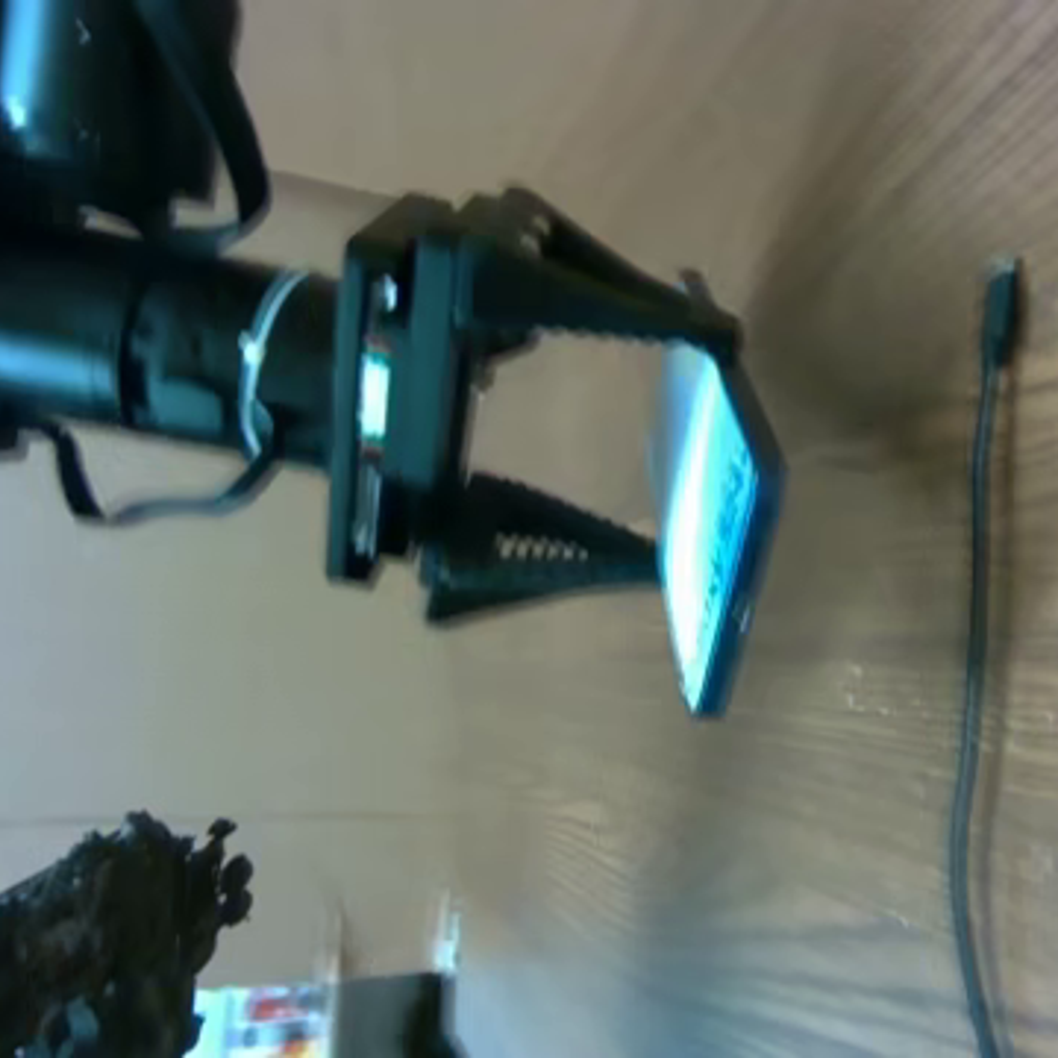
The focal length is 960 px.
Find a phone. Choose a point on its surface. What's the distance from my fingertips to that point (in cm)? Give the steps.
Where the fingertips would meet: pixel (674, 875), depth ≈ 9.5 cm
Phone: pixel (715, 442), depth ≈ 24.2 cm
Ahead = object depth - fingertip depth = 24.2 - 9.5 = 14.7 cm
Right of the fingertips ≈ 1.0 cm
Down from the fingertips ≈ -5.6 cm
Total distance = sqrt(ahead^2 + right^2 + down^2) = sqrt(14.7^2 + 1.0^2 + (-5.6)^2) = 15.8 cm
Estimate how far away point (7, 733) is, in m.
0.814
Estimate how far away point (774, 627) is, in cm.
38.3
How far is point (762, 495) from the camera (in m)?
0.206
